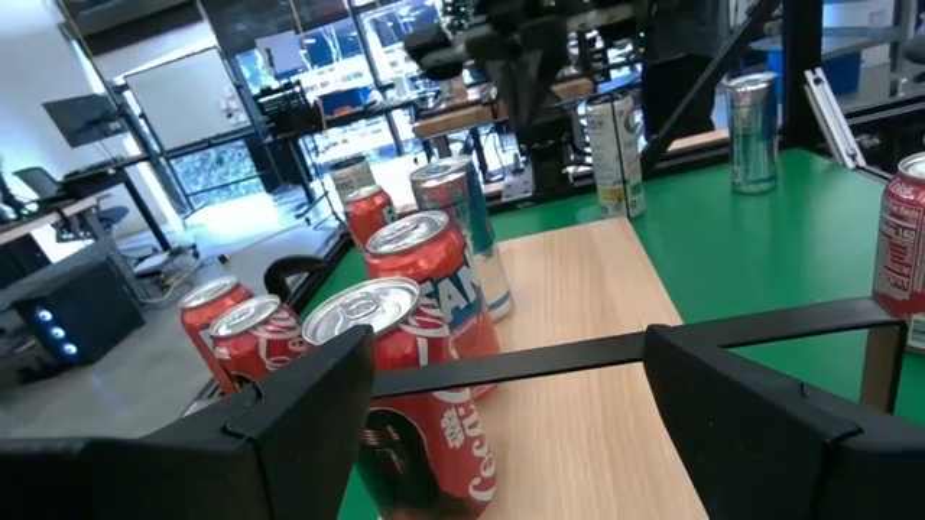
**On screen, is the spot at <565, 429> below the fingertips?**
Yes.

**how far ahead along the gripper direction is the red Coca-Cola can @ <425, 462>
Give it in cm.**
6.8 centimeters ahead.

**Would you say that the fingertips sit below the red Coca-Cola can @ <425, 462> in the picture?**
No.

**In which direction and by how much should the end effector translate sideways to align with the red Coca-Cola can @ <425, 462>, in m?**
Best guess: 0.029 meters to the left.

